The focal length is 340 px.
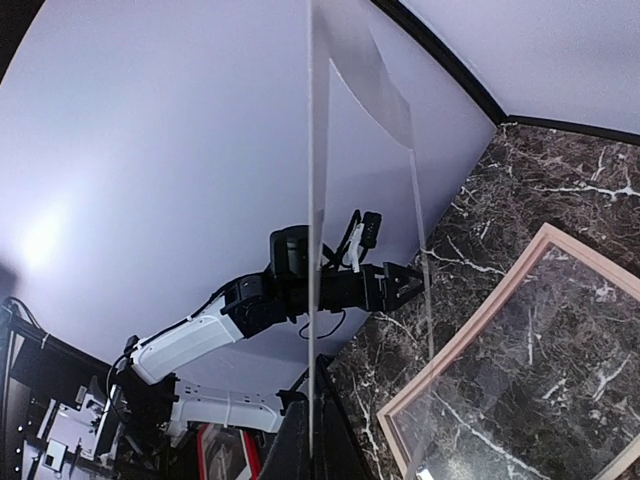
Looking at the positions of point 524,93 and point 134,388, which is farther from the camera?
point 524,93

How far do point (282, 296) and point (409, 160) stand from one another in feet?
1.367

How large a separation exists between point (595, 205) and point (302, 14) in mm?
599

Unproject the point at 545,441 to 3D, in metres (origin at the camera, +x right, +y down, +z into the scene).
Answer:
(0.293, 0.251, 0.308)

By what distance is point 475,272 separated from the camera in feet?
1.820

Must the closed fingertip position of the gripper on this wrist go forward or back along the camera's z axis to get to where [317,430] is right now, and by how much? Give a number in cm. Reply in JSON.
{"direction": "back", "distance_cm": 1.9}

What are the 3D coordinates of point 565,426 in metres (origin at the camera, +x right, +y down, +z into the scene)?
(0.313, 0.228, 0.297)

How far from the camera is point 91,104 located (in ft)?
1.650

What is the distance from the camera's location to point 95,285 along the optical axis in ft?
2.033

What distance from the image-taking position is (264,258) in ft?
2.268

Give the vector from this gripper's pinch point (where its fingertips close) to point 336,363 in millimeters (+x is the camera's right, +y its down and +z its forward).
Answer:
(58, 230, 659)

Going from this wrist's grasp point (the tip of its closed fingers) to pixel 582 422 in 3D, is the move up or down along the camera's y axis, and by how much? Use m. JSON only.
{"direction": "down", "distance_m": 0.167}

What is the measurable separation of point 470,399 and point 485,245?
27.1 centimetres

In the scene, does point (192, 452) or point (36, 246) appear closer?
point (36, 246)

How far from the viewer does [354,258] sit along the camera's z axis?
1.652 ft

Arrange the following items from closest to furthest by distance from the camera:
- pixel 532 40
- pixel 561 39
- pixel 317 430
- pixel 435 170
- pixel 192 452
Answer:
pixel 317 430 < pixel 561 39 < pixel 532 40 < pixel 435 170 < pixel 192 452

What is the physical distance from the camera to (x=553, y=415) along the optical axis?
319 millimetres

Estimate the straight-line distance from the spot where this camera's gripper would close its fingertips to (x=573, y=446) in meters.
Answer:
0.410

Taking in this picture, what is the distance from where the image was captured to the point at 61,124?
49.8cm

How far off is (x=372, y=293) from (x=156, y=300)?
461 millimetres

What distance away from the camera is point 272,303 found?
1.498 feet

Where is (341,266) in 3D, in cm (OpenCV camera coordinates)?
(4.5, 3.8, 51.0)

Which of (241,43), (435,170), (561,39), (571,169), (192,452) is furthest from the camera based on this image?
(192,452)

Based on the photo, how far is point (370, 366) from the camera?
656 millimetres

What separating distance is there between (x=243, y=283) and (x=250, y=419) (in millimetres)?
249

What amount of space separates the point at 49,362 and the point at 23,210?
441 mm
